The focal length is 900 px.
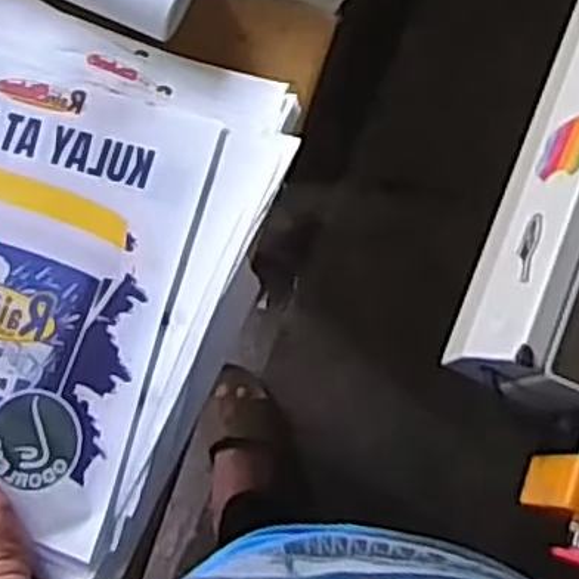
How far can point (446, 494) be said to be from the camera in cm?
138.0

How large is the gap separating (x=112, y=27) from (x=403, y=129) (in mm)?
763

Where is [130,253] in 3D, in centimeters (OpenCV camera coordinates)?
(-12.7, -2.9, 71.1)

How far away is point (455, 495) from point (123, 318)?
2.650 feet

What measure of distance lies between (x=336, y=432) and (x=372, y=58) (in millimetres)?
580

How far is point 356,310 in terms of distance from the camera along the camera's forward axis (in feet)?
4.654

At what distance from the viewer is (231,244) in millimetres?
711

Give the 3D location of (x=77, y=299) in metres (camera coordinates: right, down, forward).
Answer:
(-0.167, 0.008, 0.701)

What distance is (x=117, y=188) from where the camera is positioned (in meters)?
0.721

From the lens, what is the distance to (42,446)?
0.676 meters

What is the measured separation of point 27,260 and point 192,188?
0.146m

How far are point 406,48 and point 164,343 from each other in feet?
2.944

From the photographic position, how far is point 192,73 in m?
0.747

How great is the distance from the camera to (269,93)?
73.9 cm

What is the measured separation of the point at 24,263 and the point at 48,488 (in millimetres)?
172

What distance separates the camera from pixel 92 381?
0.689 m

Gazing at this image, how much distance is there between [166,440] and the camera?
27.02 inches

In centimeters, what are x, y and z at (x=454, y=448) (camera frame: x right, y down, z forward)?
(22.6, 22.1, 138.2)
